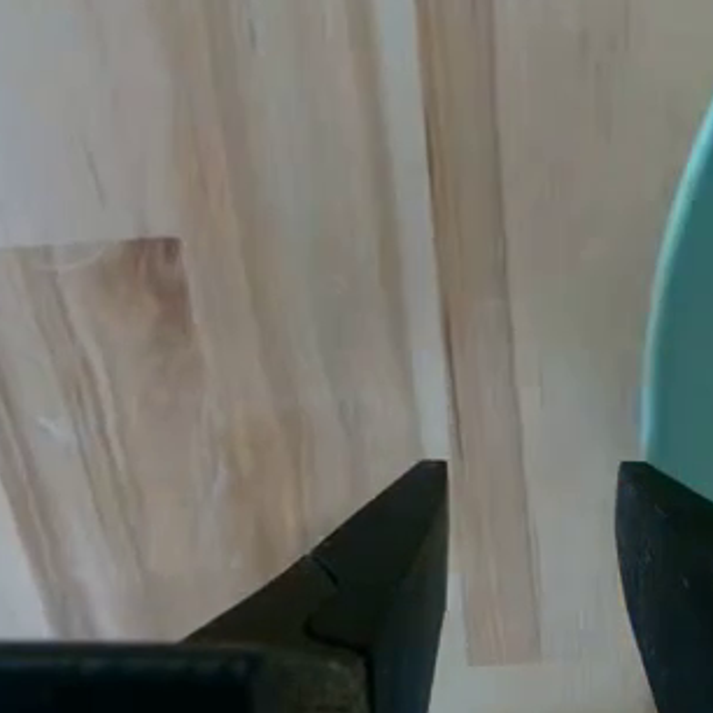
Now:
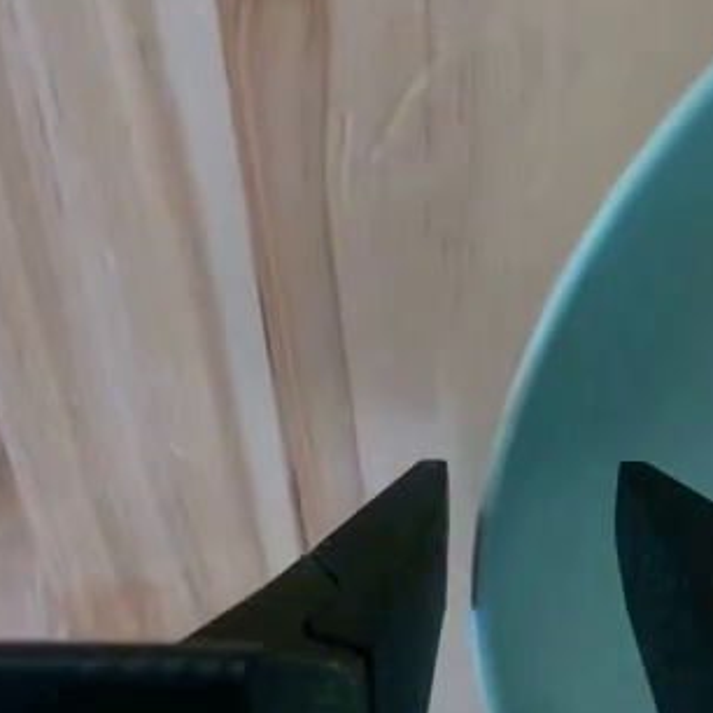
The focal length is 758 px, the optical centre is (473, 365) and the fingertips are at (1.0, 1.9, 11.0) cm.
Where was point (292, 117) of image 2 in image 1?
out of view
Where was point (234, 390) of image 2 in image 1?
[396, 221]
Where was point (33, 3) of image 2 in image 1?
out of view
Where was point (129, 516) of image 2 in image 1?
[291, 346]
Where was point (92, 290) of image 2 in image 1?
[274, 121]
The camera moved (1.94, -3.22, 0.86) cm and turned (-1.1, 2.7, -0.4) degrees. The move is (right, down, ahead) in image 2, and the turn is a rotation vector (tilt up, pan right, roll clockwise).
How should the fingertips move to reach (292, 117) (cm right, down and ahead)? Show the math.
In image 1: out of view, so can't triangulate
Estimated depth: about 10.7 cm
Right of the camera = (x - centre x) * depth / focal length = (292 - 473) * 10.7 / 758 = -2.6 cm
Down from the camera = (y - centre y) * depth / focal length = (117 - 365) * 10.7 / 758 = -3.5 cm
Offset = (right, down, depth) - fingertips = (-2.6, -3.5, 10.7) - (1.0, 1.9, 11.0) = (-3.6, -5.4, -0.3) cm
Between the fingers? no
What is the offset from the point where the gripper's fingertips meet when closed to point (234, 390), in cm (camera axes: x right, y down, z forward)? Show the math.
In image 1: (396, 221)
Lens distortion: small
Corrected for the turn = (396, 221) rotated by (1.1, -2.7, 0.4) degrees = (360, 204)
Parallax in y = 204 - 390 = -186 px
Pixels from centre = 204 - 365 = -161 px
Depth = (focal length * move down - pixels from centre * move ahead) / parallax = (758 * (-3.22) - (-161) * 0.86) / (-186) = (-2440.76 - (-138.46)) / (-186) = -2302.3 / (-186) = 12.4 cm
Right of the camera = (x - centre x) * depth / focal length = (234 - 473) * 12.4 / 758 = -3.9 cm
Down from the camera = (y - centre y) * depth / focal length = (390 - 365) * 12.4 / 758 = 0.4 cm
Offset = (right, down, depth) - fingertips = (-3.9, 0.4, 12.4) - (1.0, 1.9, 11.0) = (-4.9, -1.5, 1.4) cm
Between the fingers? no
